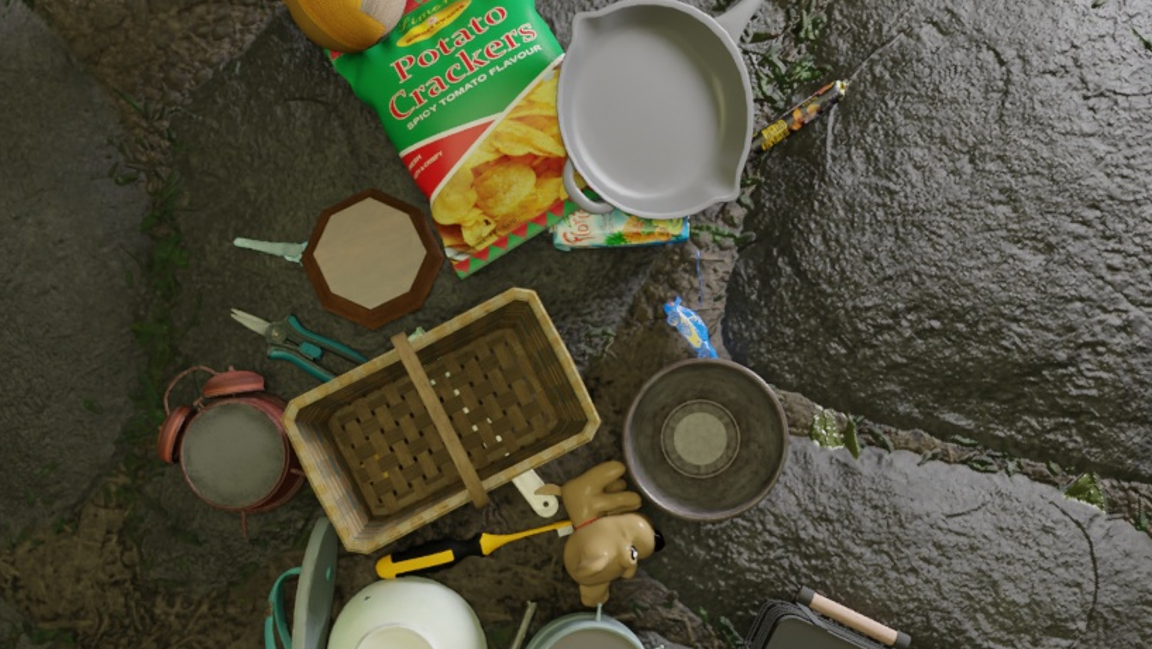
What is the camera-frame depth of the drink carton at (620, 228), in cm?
119.0
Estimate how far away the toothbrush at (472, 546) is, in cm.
121.2
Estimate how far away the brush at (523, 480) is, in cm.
121.9
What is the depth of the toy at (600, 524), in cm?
116.8
